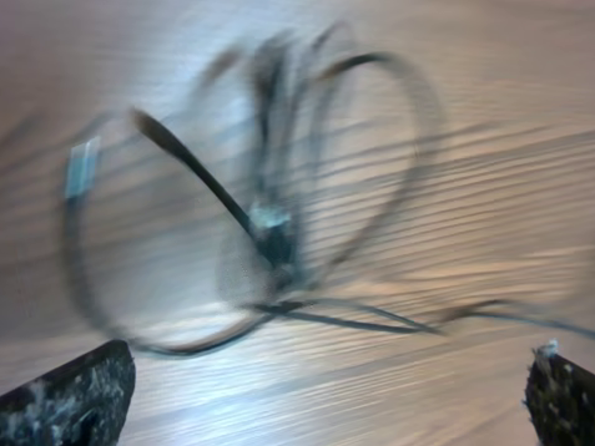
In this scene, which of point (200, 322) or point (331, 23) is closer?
point (331, 23)

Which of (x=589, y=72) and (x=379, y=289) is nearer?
(x=379, y=289)

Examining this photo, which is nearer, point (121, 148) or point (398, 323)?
point (121, 148)

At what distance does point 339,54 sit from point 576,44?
0.222m

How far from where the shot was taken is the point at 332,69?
0.840 feet

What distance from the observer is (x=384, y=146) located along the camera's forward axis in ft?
0.926

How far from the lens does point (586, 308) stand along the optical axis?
1.363 feet

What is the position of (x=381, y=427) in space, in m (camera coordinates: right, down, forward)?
(0.074, 0.180, 0.349)

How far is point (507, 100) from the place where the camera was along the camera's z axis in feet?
1.014

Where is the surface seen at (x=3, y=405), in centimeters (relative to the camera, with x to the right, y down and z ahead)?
(-4.5, 2.8, 6.7)

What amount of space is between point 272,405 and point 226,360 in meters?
0.056

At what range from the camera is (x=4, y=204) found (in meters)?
0.218

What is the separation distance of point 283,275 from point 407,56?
17.3 cm

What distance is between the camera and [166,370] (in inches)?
10.61

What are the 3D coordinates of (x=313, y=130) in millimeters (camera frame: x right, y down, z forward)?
(11, -60, 262)

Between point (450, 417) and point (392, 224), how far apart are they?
0.219 metres

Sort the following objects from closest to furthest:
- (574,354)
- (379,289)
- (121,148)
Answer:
(121,148) → (379,289) → (574,354)

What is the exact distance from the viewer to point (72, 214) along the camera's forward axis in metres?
0.229

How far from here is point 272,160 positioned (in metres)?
0.258

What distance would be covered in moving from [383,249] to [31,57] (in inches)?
9.38

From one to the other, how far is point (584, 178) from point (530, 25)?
0.159 meters

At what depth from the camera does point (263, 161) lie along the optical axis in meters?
0.256

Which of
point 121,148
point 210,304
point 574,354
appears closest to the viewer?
point 121,148
